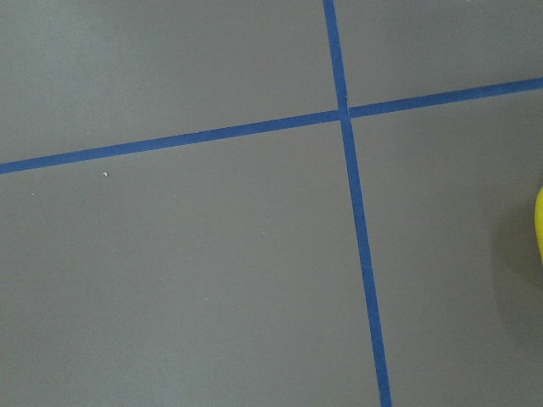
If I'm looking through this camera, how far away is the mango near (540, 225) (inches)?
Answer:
12.5 in
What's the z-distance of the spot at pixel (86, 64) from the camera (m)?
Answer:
0.383 m
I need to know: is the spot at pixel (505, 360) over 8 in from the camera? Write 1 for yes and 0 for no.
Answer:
1
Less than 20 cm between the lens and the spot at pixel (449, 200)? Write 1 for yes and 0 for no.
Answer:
0
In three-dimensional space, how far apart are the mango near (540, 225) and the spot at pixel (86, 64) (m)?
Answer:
0.430 m
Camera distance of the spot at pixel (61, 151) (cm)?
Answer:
38.6 cm
